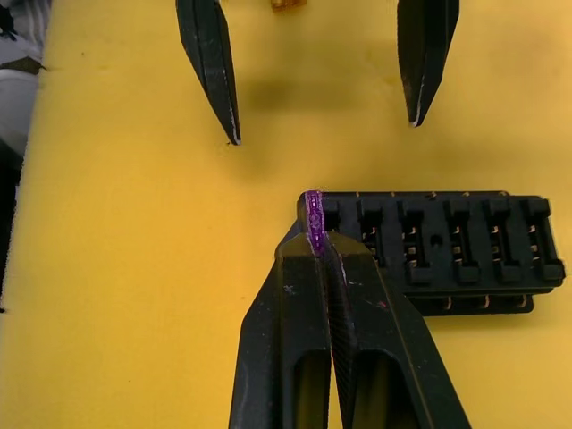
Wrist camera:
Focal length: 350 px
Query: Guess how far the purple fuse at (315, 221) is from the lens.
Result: 103 mm
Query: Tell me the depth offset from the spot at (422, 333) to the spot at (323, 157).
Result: 99 mm
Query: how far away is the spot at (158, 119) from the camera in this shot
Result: 164 mm
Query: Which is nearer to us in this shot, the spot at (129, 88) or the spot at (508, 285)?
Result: the spot at (508, 285)
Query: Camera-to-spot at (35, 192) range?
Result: 153 mm
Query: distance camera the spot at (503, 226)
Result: 127 mm
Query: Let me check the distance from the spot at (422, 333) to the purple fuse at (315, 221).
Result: 47 mm
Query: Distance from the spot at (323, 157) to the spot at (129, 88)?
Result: 100 mm
